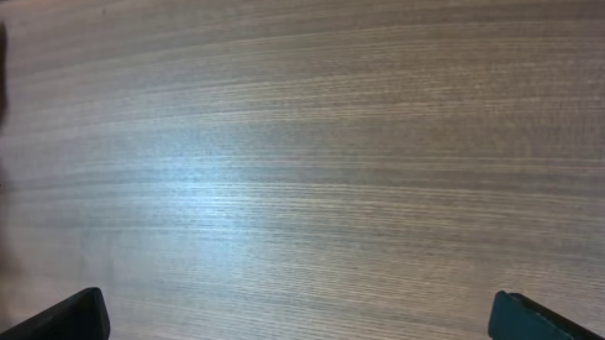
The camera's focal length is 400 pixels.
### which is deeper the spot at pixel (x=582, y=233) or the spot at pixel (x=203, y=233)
the spot at pixel (x=203, y=233)

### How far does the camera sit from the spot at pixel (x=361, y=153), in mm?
325mm

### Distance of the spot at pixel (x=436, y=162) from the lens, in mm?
304mm

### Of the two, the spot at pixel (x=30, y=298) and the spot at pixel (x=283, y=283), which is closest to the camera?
the spot at pixel (x=283, y=283)

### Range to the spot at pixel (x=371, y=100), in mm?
327mm

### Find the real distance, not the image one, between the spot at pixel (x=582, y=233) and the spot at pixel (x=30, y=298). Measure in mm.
508mm

